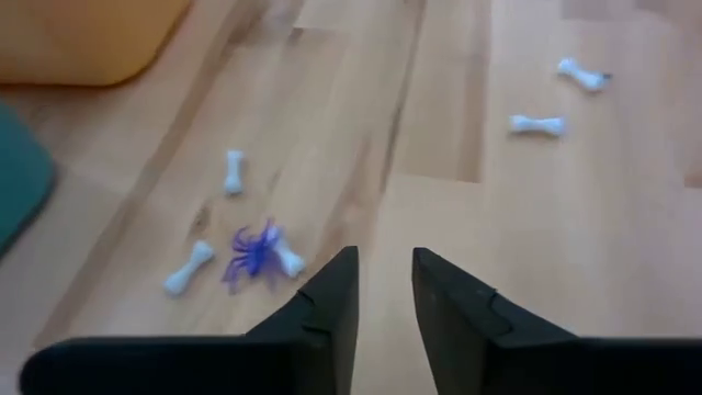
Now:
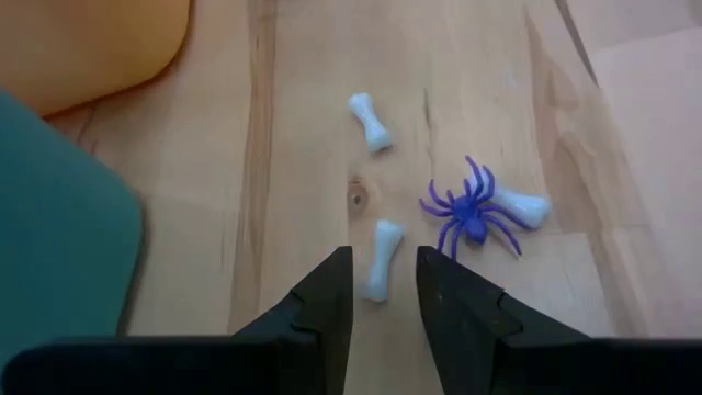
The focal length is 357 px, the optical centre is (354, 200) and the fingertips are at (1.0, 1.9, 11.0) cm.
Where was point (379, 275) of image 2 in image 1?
[182, 277]
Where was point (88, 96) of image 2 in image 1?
[61, 80]
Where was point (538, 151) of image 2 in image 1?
[325, 228]
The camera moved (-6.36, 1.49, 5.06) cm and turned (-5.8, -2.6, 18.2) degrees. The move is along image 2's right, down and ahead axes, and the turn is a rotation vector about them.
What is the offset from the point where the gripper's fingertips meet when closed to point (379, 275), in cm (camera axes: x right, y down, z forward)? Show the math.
Match in image 1: (182, 277)
Lens distortion: small
Without the rotation = (182, 277) rotated by (5.8, 2.6, -18.2) degrees = (230, 284)
Parallax in x = 230 - 379 = -149 px
Pixels from centre = 230 - 354 = -124 px
Depth = (focal length * move right - pixels from centre * move ahead) / parallax = (357 * (-6.36) - (-124) * 5.06) / (-149) = (-2270.52 - (-627.44)) / (-149) = -1643.08 / (-149) = 11.0 cm
Right of the camera = (x - centre x) * depth / focal length = (379 - 354) * 11.0 / 357 = 0.8 cm
Down from the camera = (y - centre y) * depth / focal length = (275 - 200) * 11.0 / 357 = 2.3 cm
From the fingertips = (right, down, depth) - fingertips = (0.8, 2.3, 11.0) - (1.0, 1.9, 11.0) = (-0.2, 0.4, 0.0) cm
Is that point where the fingertips would close? yes
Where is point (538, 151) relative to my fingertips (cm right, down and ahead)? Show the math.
Match in image 1: (325, 228)
Lens distortion: small
Without the rotation = (325, 228) rotated by (5.8, 2.6, -18.2) degrees = (346, 197)
Parallax in x = 346 - 538 = -192 px
Pixels from centre = 346 - 354 = -8 px
Depth = (focal length * move right - pixels from centre * move ahead) / parallax = (357 * (-6.36) - (-8) * 5.06) / (-192) = (-2270.52 - (-40.48)) / (-192) = -2230.04 / (-192) = 11.6 cm
Right of the camera = (x - centre x) * depth / focal length = (538 - 354) * 11.6 / 357 = 6.0 cm
Down from the camera = (y - centre y) * depth / focal length = (151 - 200) * 11.6 / 357 = -1.6 cm
From the fingertips = (right, down, depth) - fingertips = (6.0, -1.6, 11.6) - (1.0, 1.9, 11.0) = (5.0, -3.5, 0.6) cm
Is that point where the fingertips would close? no
